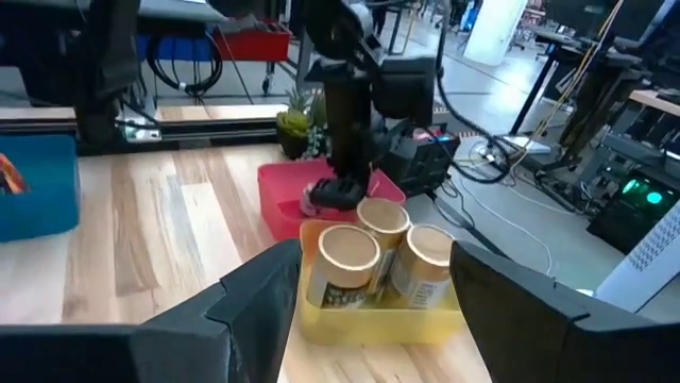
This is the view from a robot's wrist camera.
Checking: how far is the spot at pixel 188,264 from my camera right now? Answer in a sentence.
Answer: The spot at pixel 188,264 has a depth from the camera of 41cm.
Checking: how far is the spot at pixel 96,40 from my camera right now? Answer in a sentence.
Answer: The spot at pixel 96,40 has a depth from the camera of 45cm.
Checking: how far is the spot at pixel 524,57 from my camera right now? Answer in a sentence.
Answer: The spot at pixel 524,57 has a depth from the camera of 591cm.
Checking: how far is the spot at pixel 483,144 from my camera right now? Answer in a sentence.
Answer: The spot at pixel 483,144 has a depth from the camera of 326cm.
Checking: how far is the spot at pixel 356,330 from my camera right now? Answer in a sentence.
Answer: The spot at pixel 356,330 has a depth from the camera of 35cm.
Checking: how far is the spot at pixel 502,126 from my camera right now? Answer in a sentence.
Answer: The spot at pixel 502,126 has a depth from the camera of 359cm.
